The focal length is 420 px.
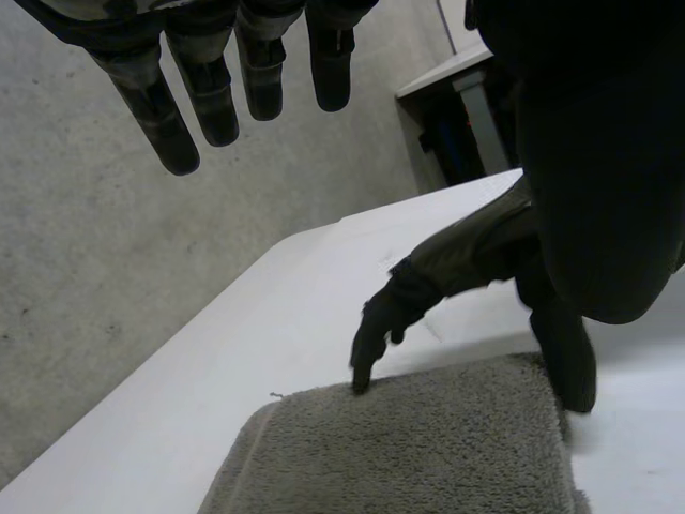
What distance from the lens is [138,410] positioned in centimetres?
53.0

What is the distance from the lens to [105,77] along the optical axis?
2.347 feet

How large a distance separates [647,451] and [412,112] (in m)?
1.75

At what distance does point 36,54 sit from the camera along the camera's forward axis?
634 mm

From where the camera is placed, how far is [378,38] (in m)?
1.65

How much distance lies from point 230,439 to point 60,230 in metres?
0.44

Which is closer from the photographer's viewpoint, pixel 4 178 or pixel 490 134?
pixel 4 178

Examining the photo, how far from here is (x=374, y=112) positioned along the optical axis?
4.943ft

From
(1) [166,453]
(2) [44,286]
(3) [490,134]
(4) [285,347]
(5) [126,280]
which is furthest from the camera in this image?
(3) [490,134]

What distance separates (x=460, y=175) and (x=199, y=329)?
1.49 meters

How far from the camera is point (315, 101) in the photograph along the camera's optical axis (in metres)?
1.21

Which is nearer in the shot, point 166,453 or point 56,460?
point 166,453

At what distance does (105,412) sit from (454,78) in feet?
5.23

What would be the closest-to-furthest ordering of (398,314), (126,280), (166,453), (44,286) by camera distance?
(398,314), (166,453), (44,286), (126,280)

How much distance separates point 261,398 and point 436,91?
162.3 cm

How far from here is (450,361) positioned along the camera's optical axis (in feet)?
1.16

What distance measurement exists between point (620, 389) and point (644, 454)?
0.05 metres

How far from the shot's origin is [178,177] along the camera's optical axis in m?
0.80

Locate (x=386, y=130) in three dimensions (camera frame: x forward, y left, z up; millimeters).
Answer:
(1575, -162, 490)

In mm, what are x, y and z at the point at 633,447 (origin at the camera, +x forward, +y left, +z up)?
(226, -157, -101)

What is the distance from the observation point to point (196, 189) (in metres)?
0.83

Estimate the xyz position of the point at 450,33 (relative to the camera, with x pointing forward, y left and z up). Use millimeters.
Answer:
(2290, -584, 1246)

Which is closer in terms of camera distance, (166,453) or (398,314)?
(398,314)
